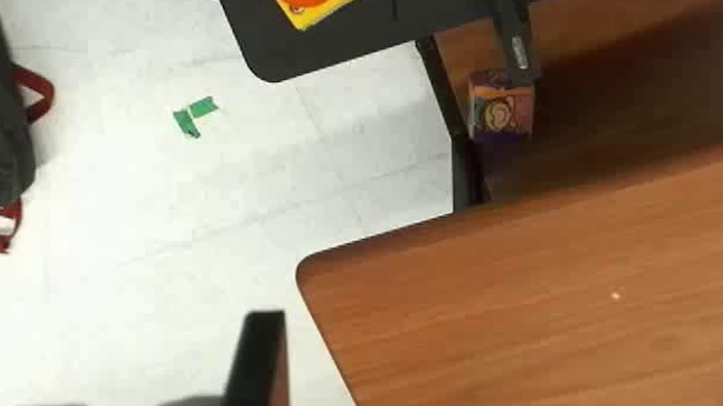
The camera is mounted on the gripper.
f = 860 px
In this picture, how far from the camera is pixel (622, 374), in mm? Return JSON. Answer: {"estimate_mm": 581}
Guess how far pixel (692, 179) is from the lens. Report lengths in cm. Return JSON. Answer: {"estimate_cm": 50.7}
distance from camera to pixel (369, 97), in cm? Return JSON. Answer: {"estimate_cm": 128.4}
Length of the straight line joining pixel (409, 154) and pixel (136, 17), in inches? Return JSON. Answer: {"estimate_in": 17.4}
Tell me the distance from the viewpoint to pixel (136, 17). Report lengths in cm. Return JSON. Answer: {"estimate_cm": 125.4}
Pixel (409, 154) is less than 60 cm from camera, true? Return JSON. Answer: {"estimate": false}
